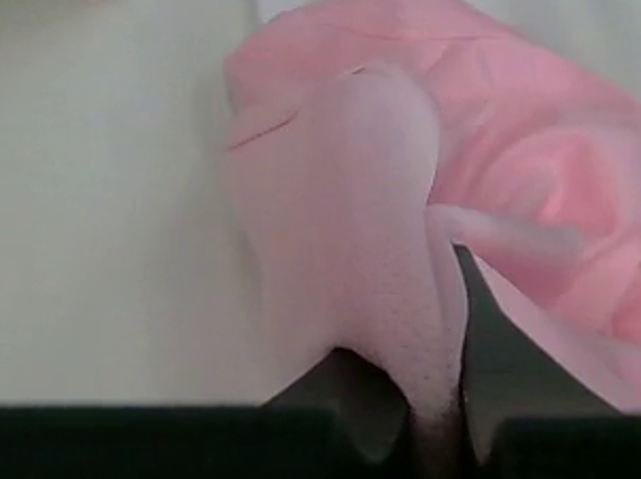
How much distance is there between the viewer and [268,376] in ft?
1.376

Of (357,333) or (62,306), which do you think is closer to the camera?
(357,333)

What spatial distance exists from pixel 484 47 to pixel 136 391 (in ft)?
0.793

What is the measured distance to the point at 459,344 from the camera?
9.8 centimetres

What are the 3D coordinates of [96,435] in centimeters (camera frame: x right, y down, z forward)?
(-0.9, 0.8, 3.6)

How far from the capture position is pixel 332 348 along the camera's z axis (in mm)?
105

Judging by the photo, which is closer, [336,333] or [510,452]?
[510,452]

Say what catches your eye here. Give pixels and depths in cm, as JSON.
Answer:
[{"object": "crumpled pink t-shirt", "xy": [569, 181], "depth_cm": 40.4}]

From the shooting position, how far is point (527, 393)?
8.2 centimetres

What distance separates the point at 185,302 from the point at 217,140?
92 mm

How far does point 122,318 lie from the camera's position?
0.425 meters

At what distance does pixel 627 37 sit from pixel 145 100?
0.305m

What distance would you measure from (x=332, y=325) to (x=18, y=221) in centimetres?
36.6

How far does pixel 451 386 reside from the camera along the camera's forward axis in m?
0.086

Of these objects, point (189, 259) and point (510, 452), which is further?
point (189, 259)

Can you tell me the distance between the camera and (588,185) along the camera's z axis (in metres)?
0.403

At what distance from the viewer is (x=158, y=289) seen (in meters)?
0.431

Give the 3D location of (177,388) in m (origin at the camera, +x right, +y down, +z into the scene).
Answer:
(-0.067, 0.070, 0.415)
